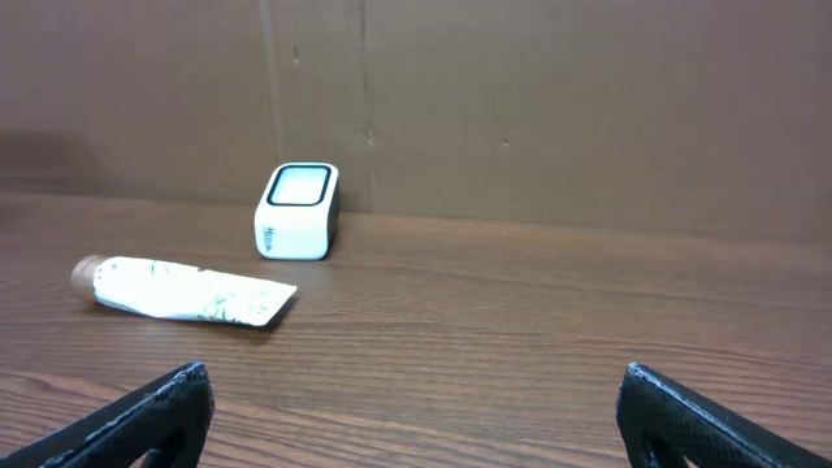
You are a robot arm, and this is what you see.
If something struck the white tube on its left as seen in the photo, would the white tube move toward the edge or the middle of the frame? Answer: the middle
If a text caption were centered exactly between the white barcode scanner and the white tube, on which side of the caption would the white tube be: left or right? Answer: left
